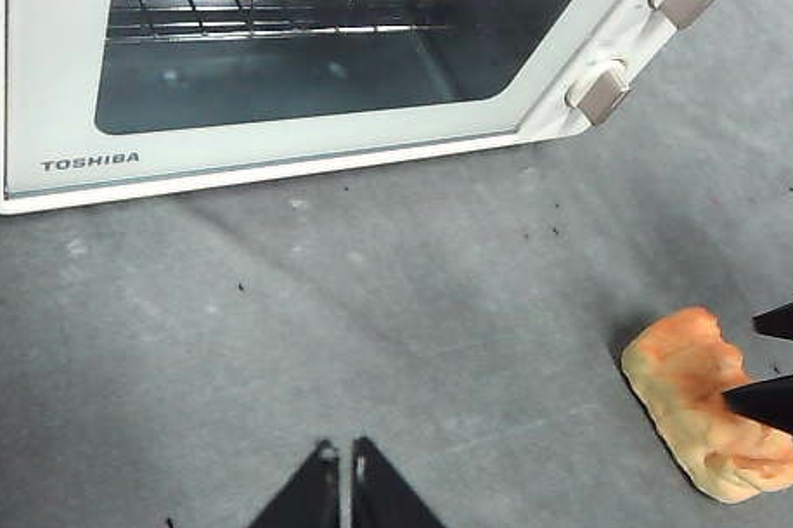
I need to center on the bread. Shift left or right? Return JSON.
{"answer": "right"}
Tell me the along-axis distance from the gripper's tips to the bread. [mm] Return JSON.
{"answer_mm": 247}
